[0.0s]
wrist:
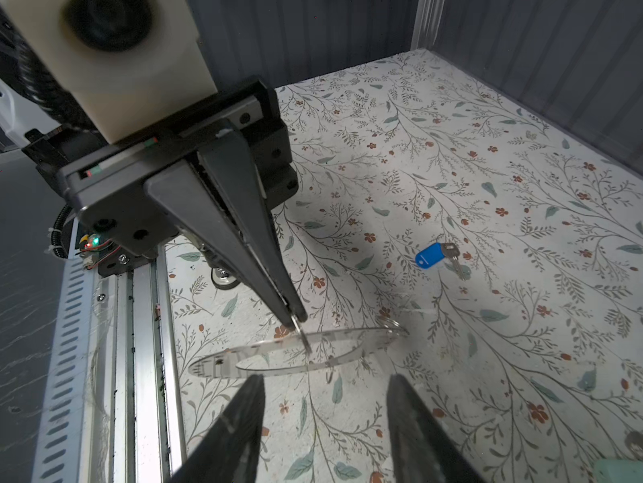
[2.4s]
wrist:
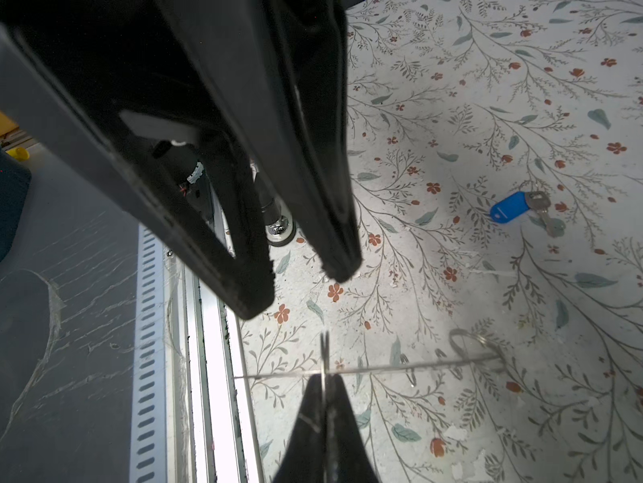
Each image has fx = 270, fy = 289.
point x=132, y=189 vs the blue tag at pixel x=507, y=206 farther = the blue tag at pixel x=507, y=206
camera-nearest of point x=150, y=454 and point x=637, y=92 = point x=150, y=454
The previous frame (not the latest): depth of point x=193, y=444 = 26 cm
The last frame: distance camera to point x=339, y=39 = 8 cm
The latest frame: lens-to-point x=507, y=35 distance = 41 cm
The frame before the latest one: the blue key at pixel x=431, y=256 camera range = 36 cm
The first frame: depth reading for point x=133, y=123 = 12 cm
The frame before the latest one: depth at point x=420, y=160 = 47 cm
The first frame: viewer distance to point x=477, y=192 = 42 cm
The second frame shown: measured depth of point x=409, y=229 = 31 cm
